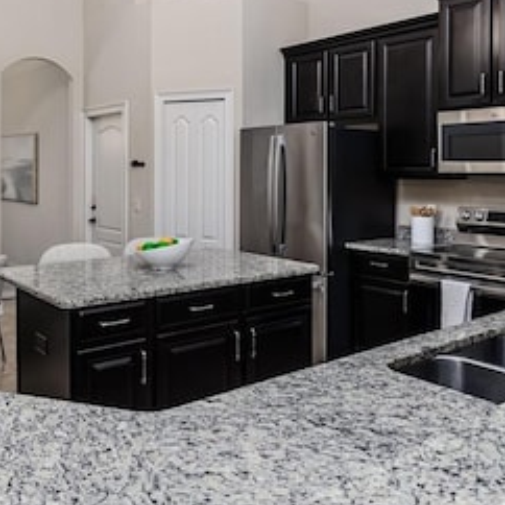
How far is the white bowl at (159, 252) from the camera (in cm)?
295.5
